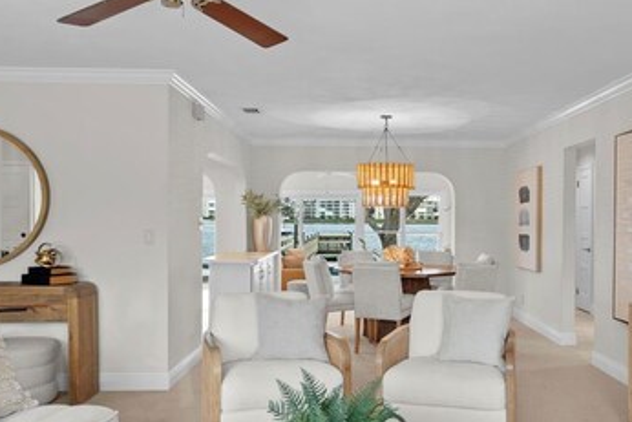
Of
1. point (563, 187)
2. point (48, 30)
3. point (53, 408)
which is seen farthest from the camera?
point (563, 187)

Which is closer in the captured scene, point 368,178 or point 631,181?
point 631,181

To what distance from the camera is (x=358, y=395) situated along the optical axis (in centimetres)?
230

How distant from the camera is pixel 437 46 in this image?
12.6 ft

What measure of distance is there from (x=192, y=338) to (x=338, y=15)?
3.68 m

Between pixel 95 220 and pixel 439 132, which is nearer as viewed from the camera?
pixel 95 220

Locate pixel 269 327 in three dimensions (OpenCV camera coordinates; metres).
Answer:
(-0.28, 0.74, 4.09)

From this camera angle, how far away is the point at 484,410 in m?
3.53

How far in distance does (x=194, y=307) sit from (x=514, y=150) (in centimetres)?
487

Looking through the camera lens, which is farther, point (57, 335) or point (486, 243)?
point (486, 243)

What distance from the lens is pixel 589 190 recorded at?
28.2 feet

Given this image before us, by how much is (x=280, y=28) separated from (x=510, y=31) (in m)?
1.34

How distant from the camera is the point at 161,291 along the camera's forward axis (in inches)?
203

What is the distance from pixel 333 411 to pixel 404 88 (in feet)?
11.6

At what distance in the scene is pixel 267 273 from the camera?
8.21 m

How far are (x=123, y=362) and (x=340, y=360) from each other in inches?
83.5

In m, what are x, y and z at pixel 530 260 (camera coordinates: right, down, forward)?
(2.68, 0.61, 7.60)

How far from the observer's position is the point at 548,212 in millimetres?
6893

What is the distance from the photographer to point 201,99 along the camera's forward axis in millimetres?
5970

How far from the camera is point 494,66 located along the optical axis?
4342 millimetres

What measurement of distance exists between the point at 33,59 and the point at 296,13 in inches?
92.7

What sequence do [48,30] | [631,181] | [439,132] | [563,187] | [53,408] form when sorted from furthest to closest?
[439,132] → [563,187] → [631,181] → [48,30] → [53,408]

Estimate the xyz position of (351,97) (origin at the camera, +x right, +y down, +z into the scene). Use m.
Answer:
(0.34, -1.05, 5.72)
